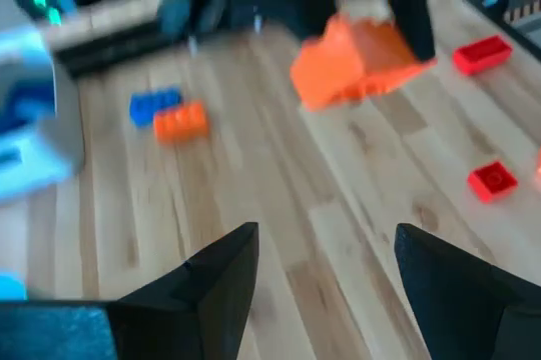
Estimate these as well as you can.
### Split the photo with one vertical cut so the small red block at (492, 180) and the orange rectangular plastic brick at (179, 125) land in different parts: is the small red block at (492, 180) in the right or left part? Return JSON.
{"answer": "right"}

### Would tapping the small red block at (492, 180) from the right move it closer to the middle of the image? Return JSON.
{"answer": "yes"}

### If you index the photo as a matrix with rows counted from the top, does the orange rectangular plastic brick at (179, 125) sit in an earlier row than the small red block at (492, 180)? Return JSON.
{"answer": "yes"}

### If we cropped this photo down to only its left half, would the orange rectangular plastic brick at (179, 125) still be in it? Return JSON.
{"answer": "yes"}

